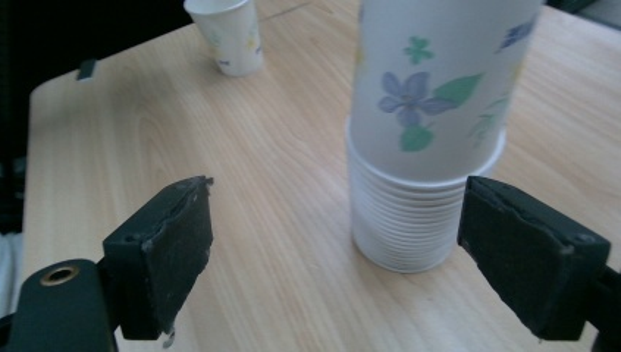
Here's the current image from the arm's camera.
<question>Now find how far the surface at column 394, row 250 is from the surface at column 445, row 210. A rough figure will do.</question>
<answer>2 inches</answer>
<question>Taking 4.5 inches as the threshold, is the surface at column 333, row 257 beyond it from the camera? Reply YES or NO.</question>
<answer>YES</answer>
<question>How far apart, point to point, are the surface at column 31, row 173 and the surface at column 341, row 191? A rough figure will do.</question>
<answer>12 inches</answer>
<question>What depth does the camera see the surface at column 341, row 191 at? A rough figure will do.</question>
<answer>10 inches</answer>
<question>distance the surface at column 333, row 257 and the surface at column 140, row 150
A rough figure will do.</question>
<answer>9 inches</answer>
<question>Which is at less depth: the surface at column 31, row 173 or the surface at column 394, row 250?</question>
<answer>The surface at column 394, row 250</answer>
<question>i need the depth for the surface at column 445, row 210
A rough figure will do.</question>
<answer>6 inches</answer>
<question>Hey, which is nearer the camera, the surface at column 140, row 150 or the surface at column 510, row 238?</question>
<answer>The surface at column 510, row 238</answer>
